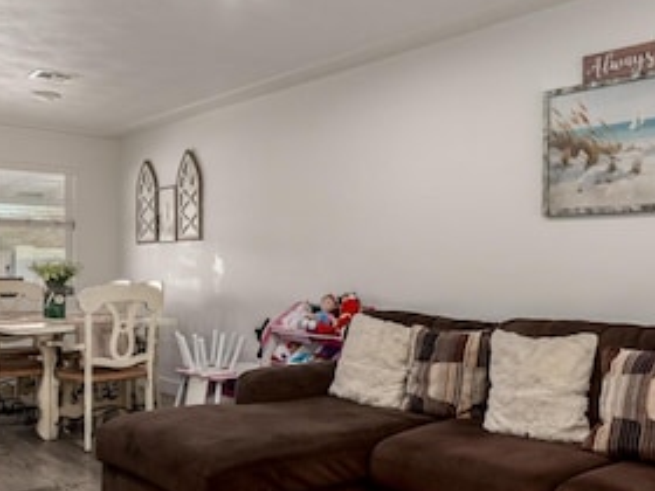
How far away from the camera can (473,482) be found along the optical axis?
7.96 ft

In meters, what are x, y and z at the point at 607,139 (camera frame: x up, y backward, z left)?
(0.47, -3.07, -1.24)

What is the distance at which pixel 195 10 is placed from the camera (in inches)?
145

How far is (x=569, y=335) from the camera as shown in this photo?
2.89 meters

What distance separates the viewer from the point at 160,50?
441cm

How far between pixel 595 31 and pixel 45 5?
101 inches

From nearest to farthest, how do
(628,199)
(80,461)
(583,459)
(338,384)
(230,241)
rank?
(583,459) < (628,199) < (338,384) < (80,461) < (230,241)

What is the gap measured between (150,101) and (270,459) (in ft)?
12.4

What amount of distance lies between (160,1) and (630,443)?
2831 millimetres

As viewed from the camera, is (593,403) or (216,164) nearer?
(593,403)

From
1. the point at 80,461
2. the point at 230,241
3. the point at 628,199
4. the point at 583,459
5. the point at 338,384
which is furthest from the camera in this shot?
the point at 230,241

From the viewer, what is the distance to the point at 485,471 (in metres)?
2.41

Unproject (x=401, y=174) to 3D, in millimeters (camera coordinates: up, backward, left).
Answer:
(411, -4184, -443)

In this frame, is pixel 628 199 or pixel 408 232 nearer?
pixel 628 199

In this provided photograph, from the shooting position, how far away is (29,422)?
552cm

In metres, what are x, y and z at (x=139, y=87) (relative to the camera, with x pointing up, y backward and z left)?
(1.10, -5.33, 1.26)

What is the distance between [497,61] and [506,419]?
183 centimetres

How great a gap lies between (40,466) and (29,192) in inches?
134

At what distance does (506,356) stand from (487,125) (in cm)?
130

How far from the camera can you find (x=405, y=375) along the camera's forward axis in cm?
338

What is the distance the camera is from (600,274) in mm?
3133

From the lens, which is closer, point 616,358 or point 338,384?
point 616,358

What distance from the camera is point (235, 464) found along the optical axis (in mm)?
2620
